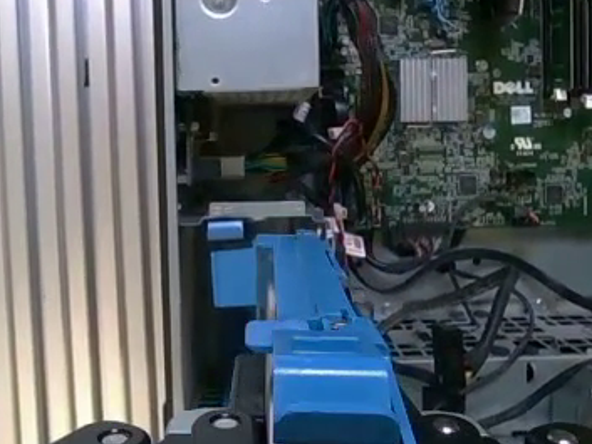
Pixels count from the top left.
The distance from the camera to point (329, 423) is 0.105 meters.
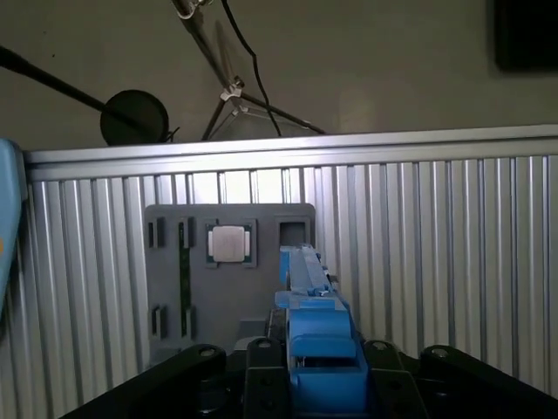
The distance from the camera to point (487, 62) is 1.205 meters.
